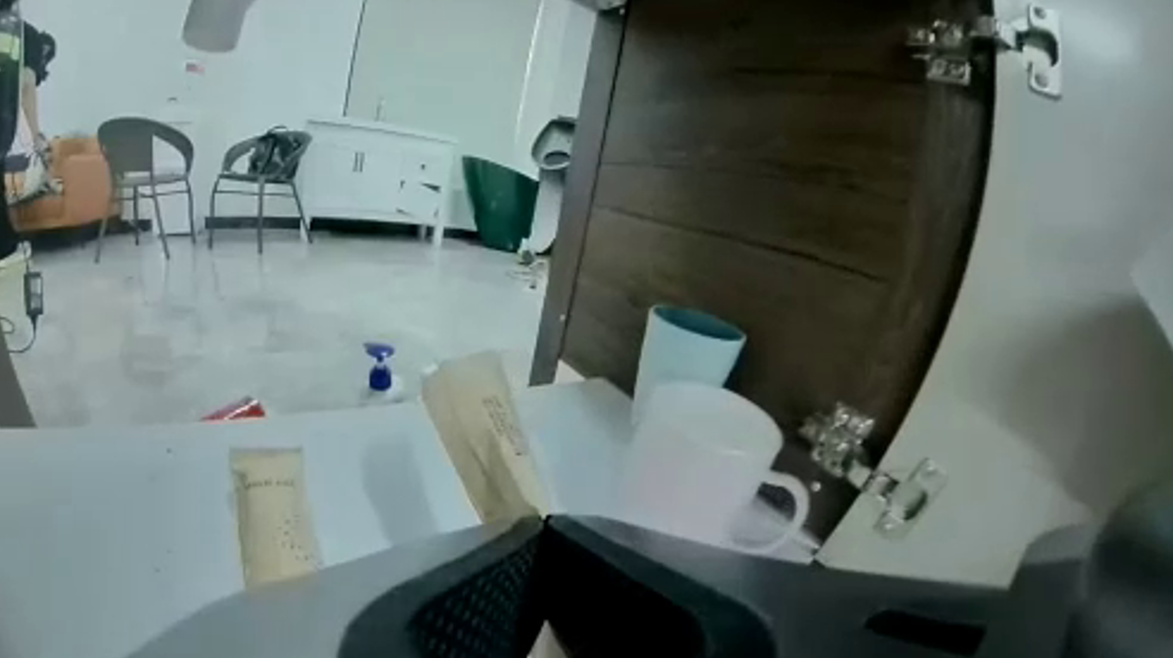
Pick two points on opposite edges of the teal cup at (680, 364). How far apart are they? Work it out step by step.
Actual size: about 7.2 cm
Opposite edges: (641, 357), (730, 374)
Apparent size = sqrt((730 - 641)^2 + (374 - 357)^2) = 91 px
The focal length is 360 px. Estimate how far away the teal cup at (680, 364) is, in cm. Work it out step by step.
Depth = focal length * actual size / apparent size = 360 * 7.2 / 91 = 28.5 cm
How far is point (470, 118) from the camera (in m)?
2.84
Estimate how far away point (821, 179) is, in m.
0.22
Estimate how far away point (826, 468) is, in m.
0.22
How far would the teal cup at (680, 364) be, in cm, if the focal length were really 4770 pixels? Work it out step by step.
Depth = focal length * actual size / apparent size = 4770 * 7.2 / 91 = 377.4 cm
